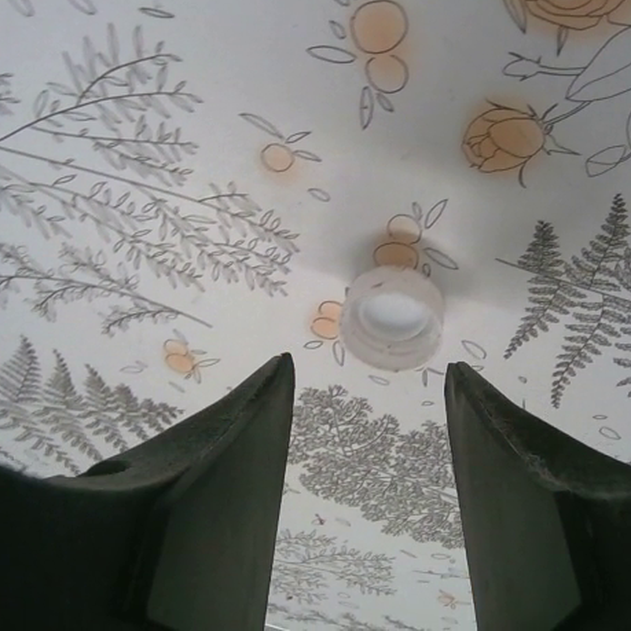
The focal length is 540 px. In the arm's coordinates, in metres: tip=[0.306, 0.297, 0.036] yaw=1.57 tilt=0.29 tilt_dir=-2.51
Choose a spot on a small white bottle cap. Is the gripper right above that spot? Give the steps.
Small white bottle cap: at (392, 311)
Spot straight below the gripper: (381, 320)
Offset right in the image ≈ 0.003 m
Offset up in the image ≈ 0.003 m
Image right, in the arm's axes = (cos(yaw), sin(yaw)) = (cos(1.57), sin(1.57)) = (0.001, 1.000)
Image up, in the arm's axes = (-sin(yaw), cos(yaw)) = (-1.000, 0.001)
Move = offset right × image right + offset up × image up = 0.003 × (0.001, 1.000) + 0.003 × (-1.000, 0.001) = (-0.003, 0.003) m
Goal = tip + move = (0.306, 0.297) + (-0.003, 0.003) = (0.303, 0.300) m
Length of the move = √((-0.003)² + 0.003²) = 0.004 m
Lined up (within 0.02 m)? 0.004 < 0.02, so yes
